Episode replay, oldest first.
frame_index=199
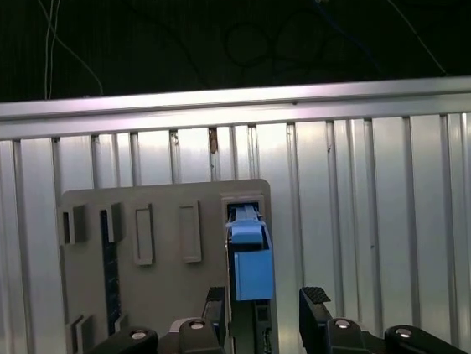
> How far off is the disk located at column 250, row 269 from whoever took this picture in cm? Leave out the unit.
18.0
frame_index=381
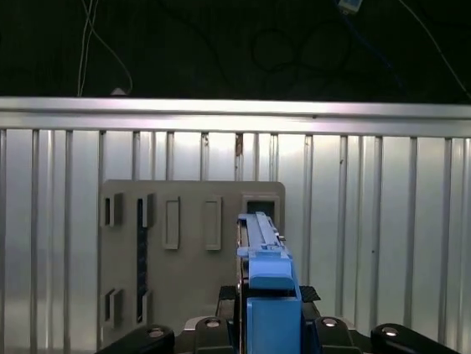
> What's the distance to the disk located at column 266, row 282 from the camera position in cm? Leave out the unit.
12.9
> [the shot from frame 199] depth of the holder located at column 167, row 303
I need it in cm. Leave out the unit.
33.4
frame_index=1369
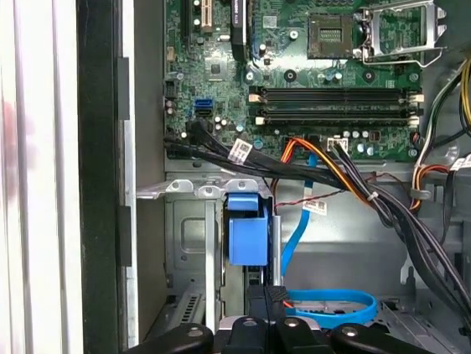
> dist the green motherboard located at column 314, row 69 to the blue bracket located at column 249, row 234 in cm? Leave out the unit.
20.0
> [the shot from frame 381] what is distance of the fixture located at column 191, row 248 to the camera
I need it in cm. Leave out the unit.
37.9
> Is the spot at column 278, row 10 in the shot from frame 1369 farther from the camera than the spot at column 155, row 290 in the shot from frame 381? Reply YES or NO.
NO.
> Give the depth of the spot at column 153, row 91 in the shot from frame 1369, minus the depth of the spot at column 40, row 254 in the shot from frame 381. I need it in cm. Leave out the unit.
-11.9
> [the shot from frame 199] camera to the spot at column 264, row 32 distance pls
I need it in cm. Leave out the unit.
116.8
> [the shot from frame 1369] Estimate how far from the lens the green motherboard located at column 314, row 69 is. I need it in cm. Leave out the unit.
31.5
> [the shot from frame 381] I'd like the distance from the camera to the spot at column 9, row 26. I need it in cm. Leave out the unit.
126.2
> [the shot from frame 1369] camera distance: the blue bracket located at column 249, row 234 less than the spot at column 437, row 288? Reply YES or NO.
YES.
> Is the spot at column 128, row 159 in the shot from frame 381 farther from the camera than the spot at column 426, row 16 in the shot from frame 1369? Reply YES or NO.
YES.
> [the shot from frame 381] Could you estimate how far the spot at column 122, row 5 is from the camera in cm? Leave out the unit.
123.7
